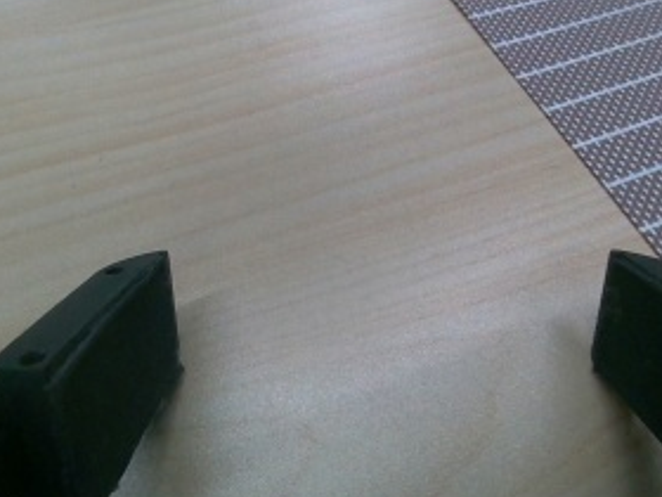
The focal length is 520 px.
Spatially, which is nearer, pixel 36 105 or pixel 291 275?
pixel 291 275

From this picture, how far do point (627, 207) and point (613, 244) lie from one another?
0.038 ft

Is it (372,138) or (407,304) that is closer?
(407,304)

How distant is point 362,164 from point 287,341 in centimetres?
4.7

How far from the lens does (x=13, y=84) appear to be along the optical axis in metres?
0.137

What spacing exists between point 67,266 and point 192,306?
3.0 cm

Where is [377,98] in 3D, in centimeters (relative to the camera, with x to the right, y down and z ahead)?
(1.2, -3.9, 13.4)

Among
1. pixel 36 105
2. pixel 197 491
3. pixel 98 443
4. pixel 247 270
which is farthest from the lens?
pixel 36 105

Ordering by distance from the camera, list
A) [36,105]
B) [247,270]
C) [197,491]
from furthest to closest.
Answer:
[36,105] > [247,270] > [197,491]

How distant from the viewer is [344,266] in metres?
0.111

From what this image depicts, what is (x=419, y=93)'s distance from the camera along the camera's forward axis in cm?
13.4

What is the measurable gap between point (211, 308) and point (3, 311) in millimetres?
43

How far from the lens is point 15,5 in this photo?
15.2 centimetres

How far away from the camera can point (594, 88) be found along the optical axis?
0.442 feet

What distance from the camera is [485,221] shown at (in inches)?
4.55

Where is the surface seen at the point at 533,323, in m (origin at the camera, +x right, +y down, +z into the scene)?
(0.041, 0.015, 0.104)

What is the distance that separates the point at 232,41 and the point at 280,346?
90mm

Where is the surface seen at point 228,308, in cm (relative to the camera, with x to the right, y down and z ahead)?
(-2.1, 1.2, 10.6)

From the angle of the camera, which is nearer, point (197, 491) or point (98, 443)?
point (98, 443)

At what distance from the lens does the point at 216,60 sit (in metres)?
0.141

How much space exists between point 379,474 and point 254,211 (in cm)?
6.1

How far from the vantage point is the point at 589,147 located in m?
0.125

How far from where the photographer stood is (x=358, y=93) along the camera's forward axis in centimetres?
13.4
